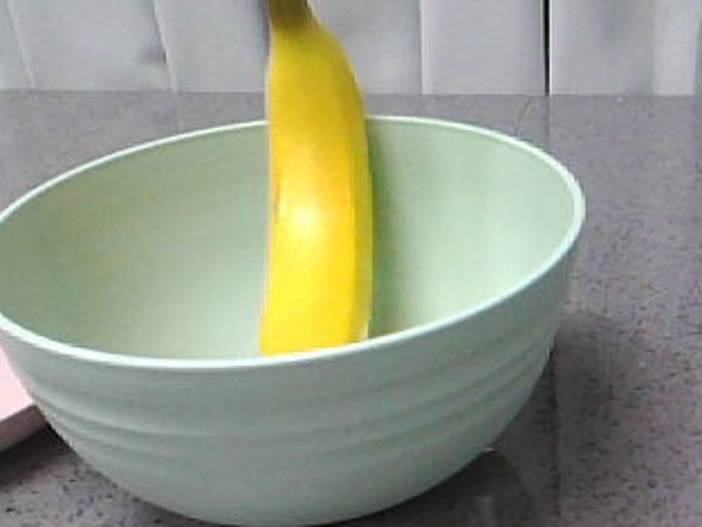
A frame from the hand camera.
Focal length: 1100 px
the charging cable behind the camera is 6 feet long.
[request] Is the spot at pixel (501, 102) nearer than 100 cm to the camera or not?
[reply] Yes.
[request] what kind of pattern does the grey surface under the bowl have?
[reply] small dark speckles
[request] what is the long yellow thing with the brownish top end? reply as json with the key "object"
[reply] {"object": "banana"}
[request] How far from the camera would you say the mint-green bowl @ (285, 395) is?
[reply] ~28.7 cm.
[request] how much further back is the yellow banana @ (317, 173) compared to the spot at pixel (162, 413)
[reply] ~11.7 cm.
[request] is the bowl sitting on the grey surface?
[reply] yes, the bowl is resting on the grey surface.
[request] Estimate the camera's range to the spot at pixel (467, 386).
[reply] ~30.7 cm.
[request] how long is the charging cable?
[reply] 6 feet
